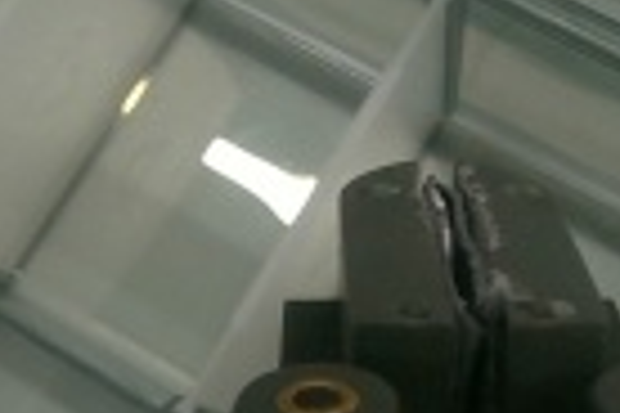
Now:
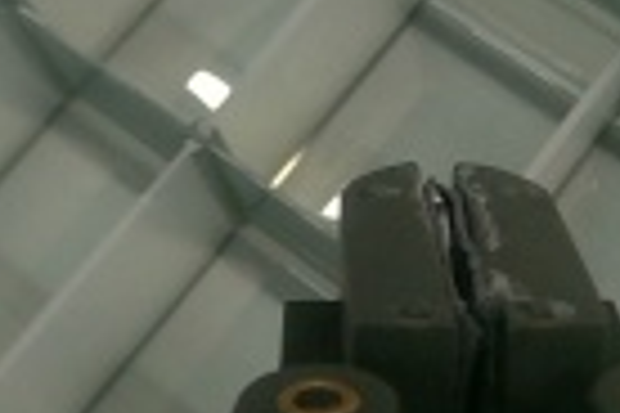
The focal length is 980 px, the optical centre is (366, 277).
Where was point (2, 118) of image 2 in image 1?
out of view
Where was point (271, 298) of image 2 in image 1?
[52, 401]
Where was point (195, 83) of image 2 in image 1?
out of view
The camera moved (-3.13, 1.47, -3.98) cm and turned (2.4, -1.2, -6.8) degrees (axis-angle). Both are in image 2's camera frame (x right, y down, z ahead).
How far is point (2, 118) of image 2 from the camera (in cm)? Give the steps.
In image 1: out of view, so can't triangulate
Depth by eye ≈ 19.5 cm
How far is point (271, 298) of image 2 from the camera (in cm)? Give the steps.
In image 1: (52, 401)
Lens distortion: small
Corrected for the turn = (52, 401) rotated by (-2.4, 1.2, 6.8) degrees = (58, 405)
Shift in x = 58 − 271 = -213 px
Pixels from centre = 58 − 366 = -308 px
Depth = (focal length × move right − pixels from centre × move ahead) ÷ shift = (980 × (-3.13) − (-308) × (-3.98)) ÷ (-213) = (-3067.4 − 1225.84) ÷ (-213) = -4293.24 ÷ (-213) = 20.2 cm
